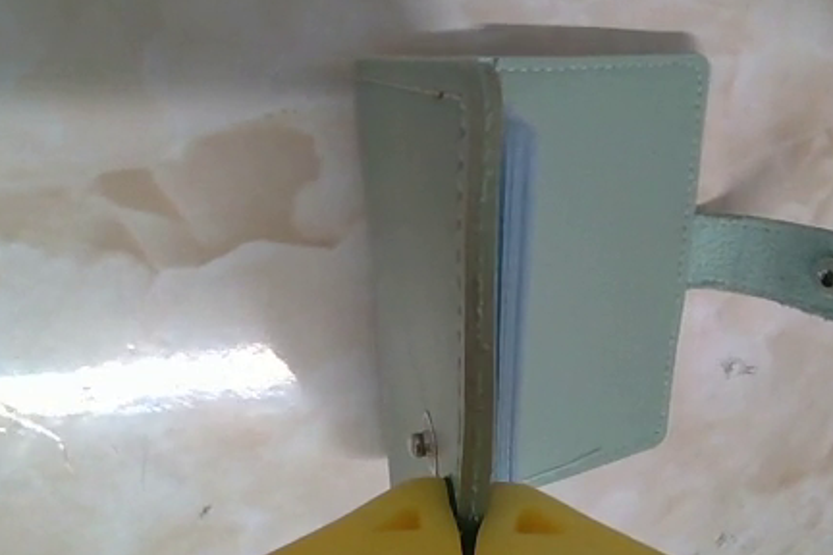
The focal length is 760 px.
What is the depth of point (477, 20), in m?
0.154
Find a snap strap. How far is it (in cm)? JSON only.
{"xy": [785, 270], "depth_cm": 19.5}
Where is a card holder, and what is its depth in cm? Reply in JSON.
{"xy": [602, 263], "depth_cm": 17.6}
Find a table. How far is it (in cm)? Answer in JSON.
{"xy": [91, 70], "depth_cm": 12.7}
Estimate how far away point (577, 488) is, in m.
0.217
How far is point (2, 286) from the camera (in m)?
0.132
